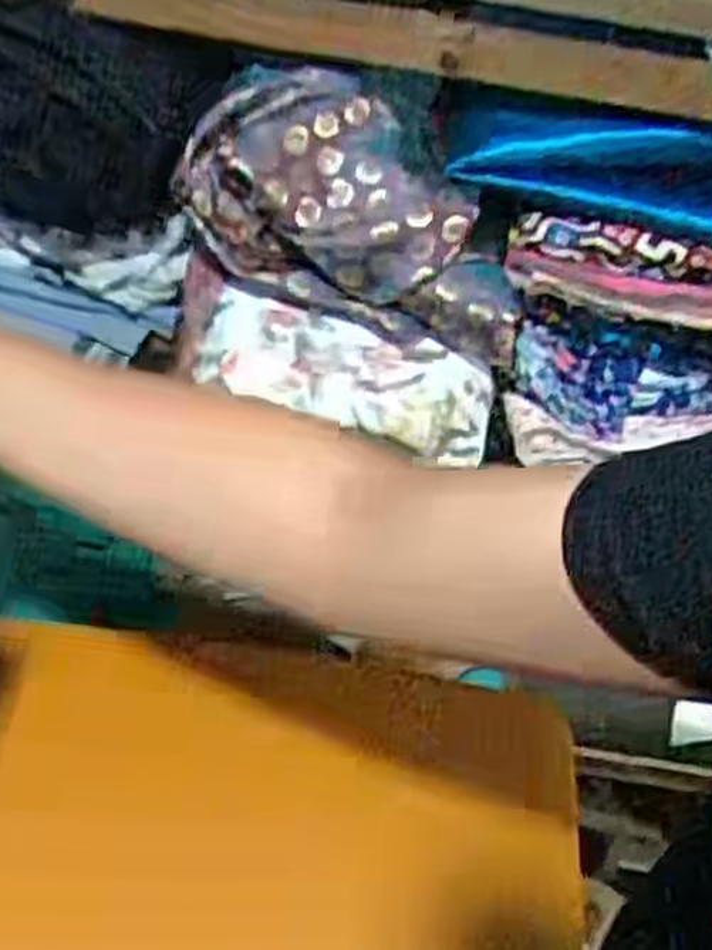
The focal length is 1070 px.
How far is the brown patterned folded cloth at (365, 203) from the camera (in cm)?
67.3
